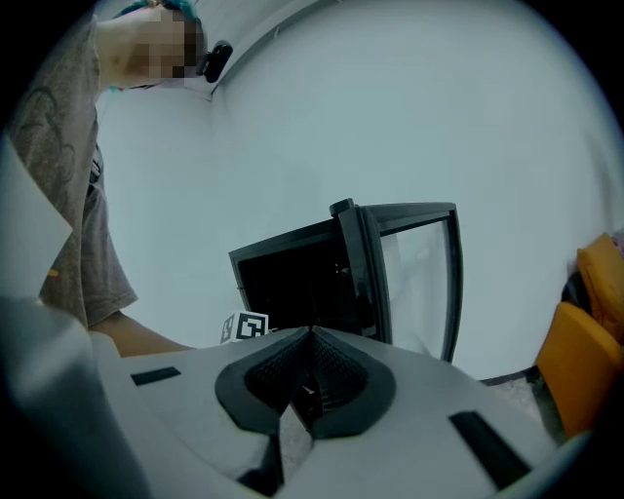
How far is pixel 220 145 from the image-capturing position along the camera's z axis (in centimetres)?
86.3

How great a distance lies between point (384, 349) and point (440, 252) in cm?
44.4

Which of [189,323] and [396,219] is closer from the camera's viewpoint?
[396,219]

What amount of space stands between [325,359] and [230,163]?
1.151m

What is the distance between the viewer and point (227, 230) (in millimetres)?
952

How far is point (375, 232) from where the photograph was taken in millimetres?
163

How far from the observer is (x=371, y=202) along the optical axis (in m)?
0.520

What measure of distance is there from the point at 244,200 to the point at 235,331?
79.8 centimetres

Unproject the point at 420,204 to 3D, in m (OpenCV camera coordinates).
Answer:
(0.179, -0.075, 0.207)

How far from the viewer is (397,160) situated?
44.0 centimetres

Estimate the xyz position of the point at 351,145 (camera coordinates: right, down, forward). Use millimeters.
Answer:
(154, -412, 507)

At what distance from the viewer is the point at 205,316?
0.751 m

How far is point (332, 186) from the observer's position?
1.907ft

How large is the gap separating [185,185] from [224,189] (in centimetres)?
26.5

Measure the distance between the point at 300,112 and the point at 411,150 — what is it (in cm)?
54.9

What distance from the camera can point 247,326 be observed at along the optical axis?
255 millimetres

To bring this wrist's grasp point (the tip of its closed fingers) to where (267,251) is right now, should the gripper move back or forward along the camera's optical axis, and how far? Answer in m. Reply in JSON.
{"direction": "forward", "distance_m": 0.203}

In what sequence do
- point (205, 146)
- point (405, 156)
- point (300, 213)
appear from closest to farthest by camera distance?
point (405, 156), point (300, 213), point (205, 146)

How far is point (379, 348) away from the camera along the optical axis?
0.238ft

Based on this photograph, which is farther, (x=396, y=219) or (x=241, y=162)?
(x=241, y=162)

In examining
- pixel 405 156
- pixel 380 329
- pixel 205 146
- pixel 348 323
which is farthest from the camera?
pixel 205 146

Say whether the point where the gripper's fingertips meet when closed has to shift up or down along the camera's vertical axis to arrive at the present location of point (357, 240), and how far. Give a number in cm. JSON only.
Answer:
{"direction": "up", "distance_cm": 6.3}

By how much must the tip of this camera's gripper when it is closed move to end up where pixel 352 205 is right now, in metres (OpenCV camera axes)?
(0.055, -0.107, 0.066)

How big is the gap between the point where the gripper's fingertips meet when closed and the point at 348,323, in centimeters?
54.5

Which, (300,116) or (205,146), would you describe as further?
(205,146)

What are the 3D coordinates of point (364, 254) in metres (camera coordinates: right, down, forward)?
(0.060, 0.007, 0.167)

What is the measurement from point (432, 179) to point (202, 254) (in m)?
1.202
